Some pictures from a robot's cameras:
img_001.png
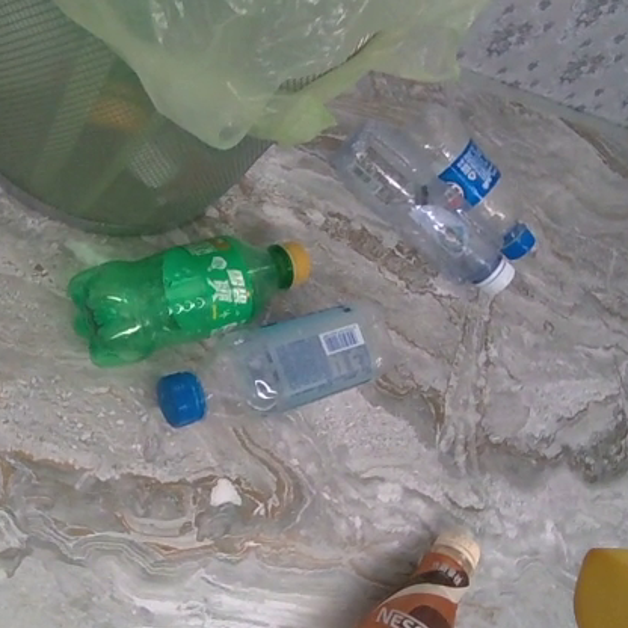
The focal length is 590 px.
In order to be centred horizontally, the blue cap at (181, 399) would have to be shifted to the right.
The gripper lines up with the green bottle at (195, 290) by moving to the left.
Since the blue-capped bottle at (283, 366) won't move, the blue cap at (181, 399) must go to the right in the image to meet it.
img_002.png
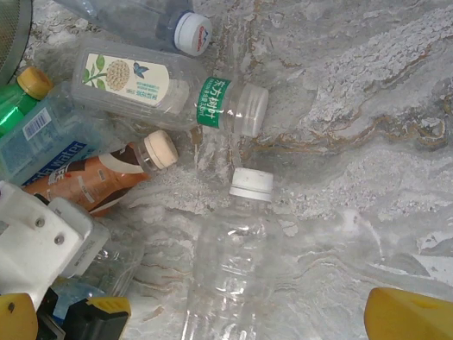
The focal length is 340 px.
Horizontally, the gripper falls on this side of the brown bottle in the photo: right
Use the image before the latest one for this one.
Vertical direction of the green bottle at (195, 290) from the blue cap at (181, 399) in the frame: up
